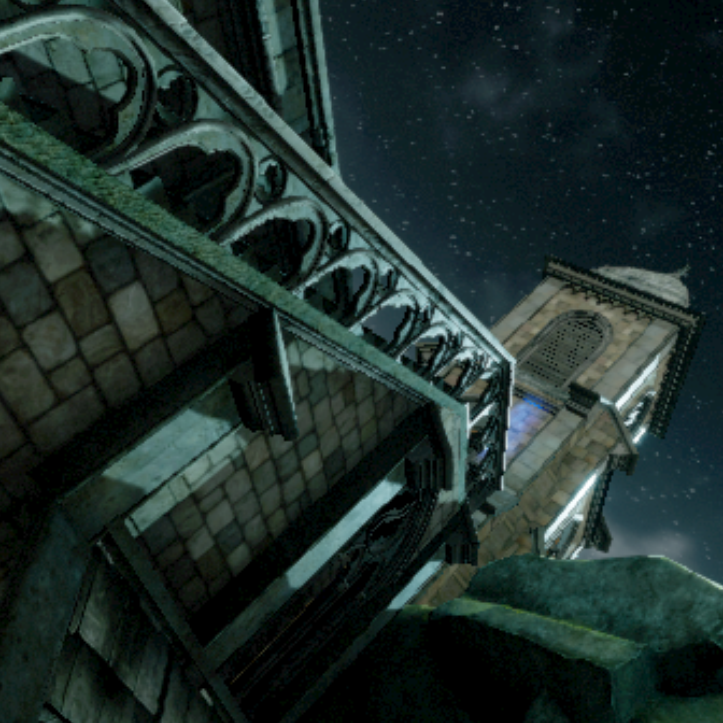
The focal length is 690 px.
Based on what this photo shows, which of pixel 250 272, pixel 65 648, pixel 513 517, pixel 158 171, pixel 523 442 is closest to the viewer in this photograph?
pixel 65 648

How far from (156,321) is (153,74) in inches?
71.9

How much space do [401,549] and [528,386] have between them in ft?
32.3

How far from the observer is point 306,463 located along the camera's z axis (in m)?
8.23

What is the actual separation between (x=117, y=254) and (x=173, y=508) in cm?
269

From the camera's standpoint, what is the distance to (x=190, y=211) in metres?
5.66

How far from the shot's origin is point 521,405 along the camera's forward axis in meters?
19.3

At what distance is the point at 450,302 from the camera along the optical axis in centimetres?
880

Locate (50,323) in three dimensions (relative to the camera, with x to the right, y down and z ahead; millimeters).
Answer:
(-2196, -230, 5060)

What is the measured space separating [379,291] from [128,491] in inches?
140

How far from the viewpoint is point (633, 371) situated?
2096 cm

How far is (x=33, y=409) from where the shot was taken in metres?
5.21

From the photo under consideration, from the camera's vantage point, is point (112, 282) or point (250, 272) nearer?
point (112, 282)

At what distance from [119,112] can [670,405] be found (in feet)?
78.6

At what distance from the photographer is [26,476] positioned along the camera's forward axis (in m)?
5.37

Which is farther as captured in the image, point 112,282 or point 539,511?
point 539,511

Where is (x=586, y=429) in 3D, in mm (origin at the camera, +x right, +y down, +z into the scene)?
(6432, 2015, 19221)

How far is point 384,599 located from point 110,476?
6794 millimetres

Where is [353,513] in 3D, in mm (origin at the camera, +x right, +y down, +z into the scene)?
(-78, 2000, 8725)

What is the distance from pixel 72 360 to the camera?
530cm

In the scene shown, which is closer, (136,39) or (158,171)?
(136,39)

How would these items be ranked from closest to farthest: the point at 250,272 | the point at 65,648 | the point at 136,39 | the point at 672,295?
1. the point at 136,39
2. the point at 65,648
3. the point at 250,272
4. the point at 672,295

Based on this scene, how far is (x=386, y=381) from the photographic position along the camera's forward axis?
8.77 meters
